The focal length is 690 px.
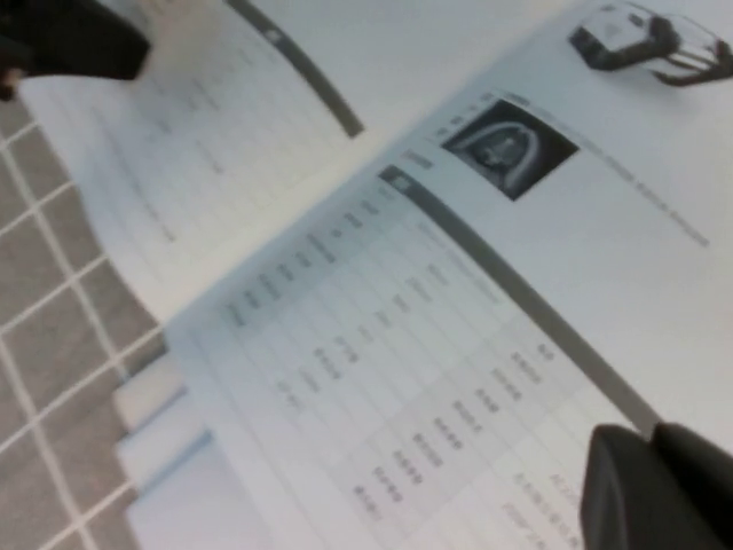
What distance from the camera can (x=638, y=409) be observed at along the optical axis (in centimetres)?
21.7

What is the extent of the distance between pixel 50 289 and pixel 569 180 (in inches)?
8.78

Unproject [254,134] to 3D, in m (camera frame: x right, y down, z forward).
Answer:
(-0.047, -0.066, 0.296)

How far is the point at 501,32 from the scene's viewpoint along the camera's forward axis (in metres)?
0.305

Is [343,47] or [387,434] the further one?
[343,47]

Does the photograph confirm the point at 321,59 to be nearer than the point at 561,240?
No

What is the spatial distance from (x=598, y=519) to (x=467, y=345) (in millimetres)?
130

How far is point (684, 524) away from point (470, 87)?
241mm

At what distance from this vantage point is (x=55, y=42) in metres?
0.283

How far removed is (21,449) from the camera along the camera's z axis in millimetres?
279

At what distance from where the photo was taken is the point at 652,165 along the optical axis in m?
0.248

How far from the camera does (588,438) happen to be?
0.711 ft

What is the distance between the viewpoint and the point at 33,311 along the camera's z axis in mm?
306

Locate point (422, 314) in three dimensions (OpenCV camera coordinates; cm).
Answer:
(2.0, 0.9, 24.5)

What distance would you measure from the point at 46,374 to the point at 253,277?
97 millimetres

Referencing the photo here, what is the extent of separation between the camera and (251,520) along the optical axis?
9.19 inches

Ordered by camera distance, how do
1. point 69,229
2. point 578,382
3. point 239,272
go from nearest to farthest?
point 578,382 → point 239,272 → point 69,229

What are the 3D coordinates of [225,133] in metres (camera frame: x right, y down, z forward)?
(-0.060, -0.067, 0.298)

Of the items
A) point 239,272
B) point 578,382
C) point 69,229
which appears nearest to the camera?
point 578,382

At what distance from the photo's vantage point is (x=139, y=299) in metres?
0.296

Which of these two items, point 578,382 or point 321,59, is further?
point 321,59

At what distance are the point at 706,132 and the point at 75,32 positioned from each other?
248 mm

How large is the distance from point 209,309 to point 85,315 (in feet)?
0.203
